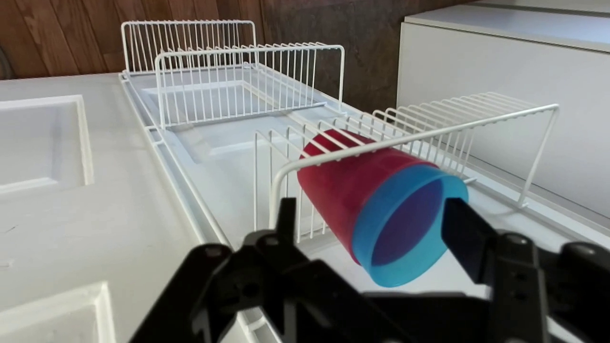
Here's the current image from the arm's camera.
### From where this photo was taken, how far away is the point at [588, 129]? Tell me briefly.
77.5 centimeters from the camera.

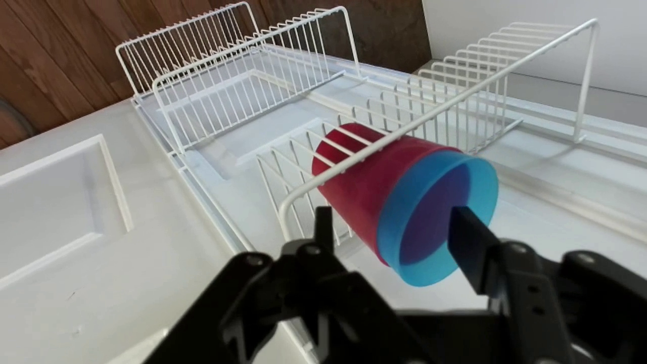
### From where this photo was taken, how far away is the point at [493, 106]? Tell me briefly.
41.5 centimeters from the camera.

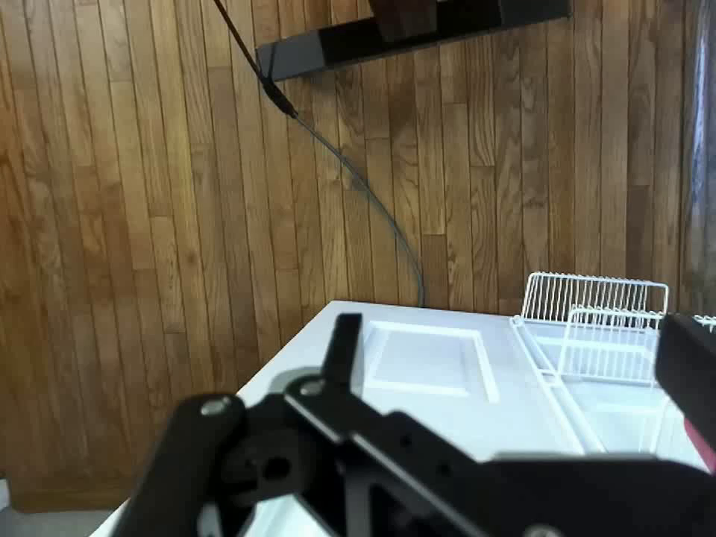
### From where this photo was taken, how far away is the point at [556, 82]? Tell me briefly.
114.9 centimeters from the camera.

